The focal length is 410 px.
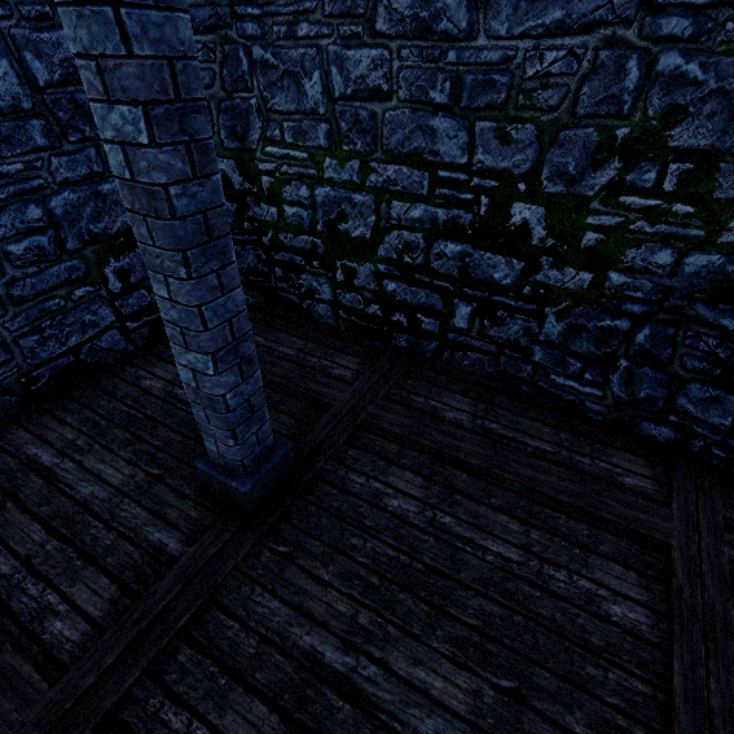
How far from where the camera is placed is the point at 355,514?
323 centimetres

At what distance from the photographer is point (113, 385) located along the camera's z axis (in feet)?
14.9

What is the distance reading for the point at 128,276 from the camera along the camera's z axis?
4.76 meters

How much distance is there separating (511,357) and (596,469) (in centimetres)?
134

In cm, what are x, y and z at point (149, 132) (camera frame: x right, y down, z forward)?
(-90, -98, 177)

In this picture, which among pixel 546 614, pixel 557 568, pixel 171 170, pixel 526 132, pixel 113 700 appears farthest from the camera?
pixel 526 132

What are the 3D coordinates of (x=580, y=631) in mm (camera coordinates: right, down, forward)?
(1338, 1648, 2528)

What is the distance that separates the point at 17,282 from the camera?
12.8ft

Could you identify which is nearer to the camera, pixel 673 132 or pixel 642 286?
pixel 673 132

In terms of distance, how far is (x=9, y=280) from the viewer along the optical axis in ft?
12.6

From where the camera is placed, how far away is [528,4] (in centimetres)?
281

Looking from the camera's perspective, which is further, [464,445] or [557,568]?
[464,445]

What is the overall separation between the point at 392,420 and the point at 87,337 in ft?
11.1

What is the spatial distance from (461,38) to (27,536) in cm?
490

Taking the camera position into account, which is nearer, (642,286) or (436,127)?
(642,286)

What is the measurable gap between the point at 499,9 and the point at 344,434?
11.5 feet

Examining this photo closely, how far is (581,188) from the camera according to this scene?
320 cm

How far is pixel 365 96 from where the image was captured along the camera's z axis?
3.73 metres

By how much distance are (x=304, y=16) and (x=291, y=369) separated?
3.28 m

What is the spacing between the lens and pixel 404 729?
219 cm

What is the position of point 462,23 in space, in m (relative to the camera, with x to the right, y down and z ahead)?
(0.72, -2.57, 3.07)

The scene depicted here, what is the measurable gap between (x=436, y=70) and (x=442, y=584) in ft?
12.8

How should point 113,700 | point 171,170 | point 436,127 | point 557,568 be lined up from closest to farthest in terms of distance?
point 171,170 < point 113,700 < point 557,568 < point 436,127
